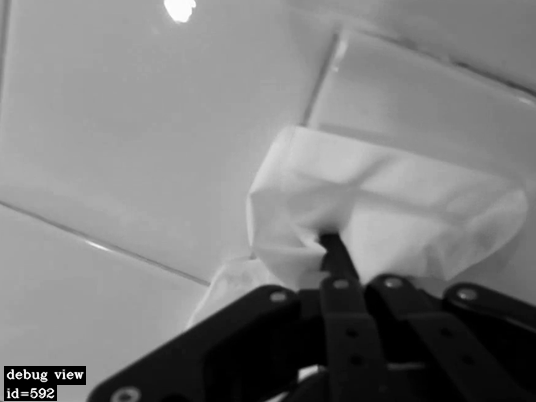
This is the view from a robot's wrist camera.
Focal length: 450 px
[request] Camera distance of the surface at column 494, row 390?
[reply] Around 8 centimetres.
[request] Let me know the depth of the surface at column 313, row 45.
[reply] Around 15 centimetres.
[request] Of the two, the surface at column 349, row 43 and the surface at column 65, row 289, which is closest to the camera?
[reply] The surface at column 349, row 43.
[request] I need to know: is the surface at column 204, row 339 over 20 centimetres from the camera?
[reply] No.
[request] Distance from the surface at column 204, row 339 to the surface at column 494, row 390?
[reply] Around 6 centimetres.
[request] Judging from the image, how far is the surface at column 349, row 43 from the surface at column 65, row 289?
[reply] Around 15 centimetres.
